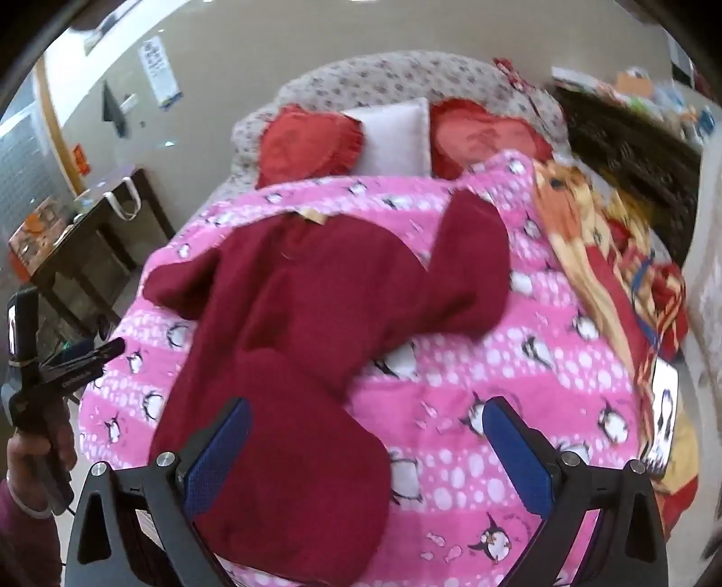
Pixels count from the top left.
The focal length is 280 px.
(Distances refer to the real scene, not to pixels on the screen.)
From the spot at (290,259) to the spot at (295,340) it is 13.8 cm.
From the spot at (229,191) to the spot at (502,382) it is 107.2 cm.
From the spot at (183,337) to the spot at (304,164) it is 61.9 cm.
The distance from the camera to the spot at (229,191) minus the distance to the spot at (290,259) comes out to 51.0 cm.
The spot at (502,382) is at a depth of 26.6 cm.
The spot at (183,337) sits 36.5 cm from the camera.
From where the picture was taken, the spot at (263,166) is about 77.7 cm away.
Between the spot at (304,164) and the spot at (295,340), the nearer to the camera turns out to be the spot at (295,340).
